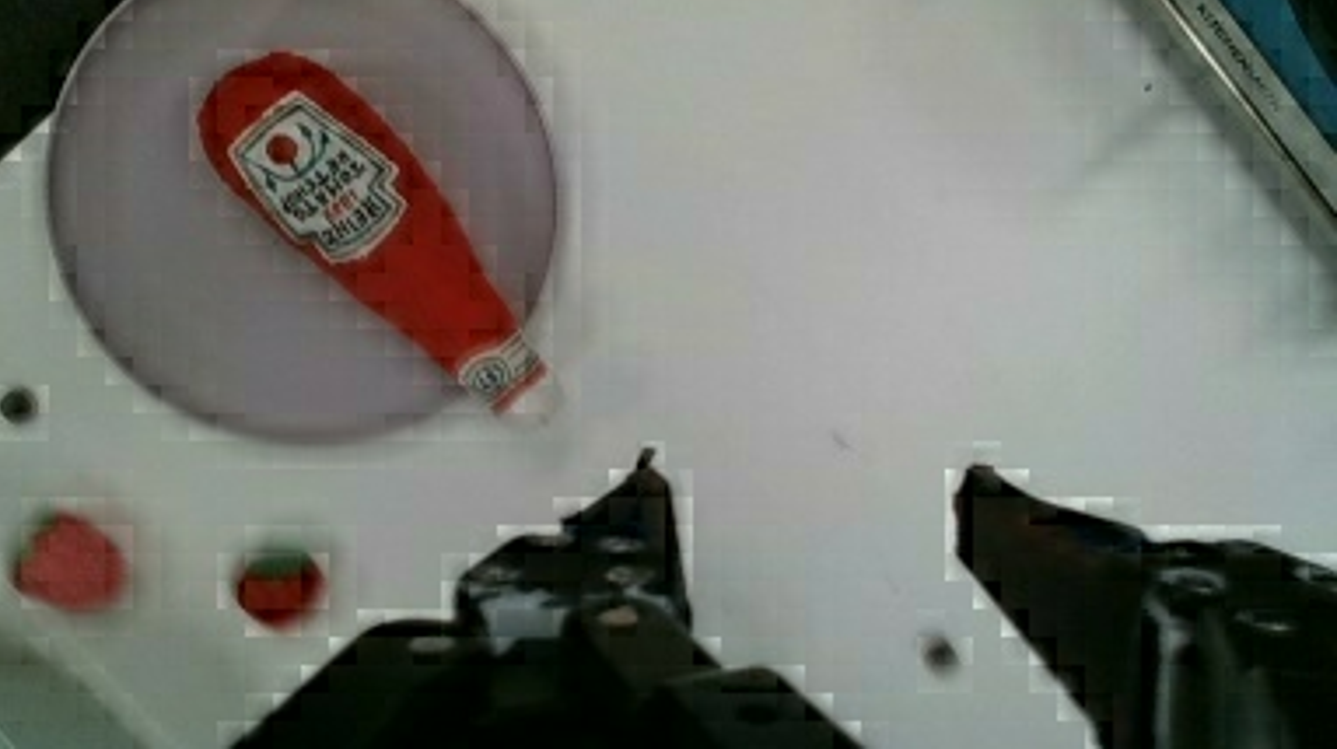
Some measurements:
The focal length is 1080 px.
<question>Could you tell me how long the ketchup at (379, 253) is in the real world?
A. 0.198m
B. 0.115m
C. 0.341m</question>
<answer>A</answer>
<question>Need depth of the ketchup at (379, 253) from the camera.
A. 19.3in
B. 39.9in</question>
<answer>A</answer>
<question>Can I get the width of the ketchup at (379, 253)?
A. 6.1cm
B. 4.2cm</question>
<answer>A</answer>
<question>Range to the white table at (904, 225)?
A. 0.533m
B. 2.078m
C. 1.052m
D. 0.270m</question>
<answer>A</answer>
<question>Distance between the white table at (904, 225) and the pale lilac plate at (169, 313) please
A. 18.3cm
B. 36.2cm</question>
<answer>B</answer>
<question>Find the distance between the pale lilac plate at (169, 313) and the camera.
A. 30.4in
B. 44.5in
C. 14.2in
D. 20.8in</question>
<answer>D</answer>
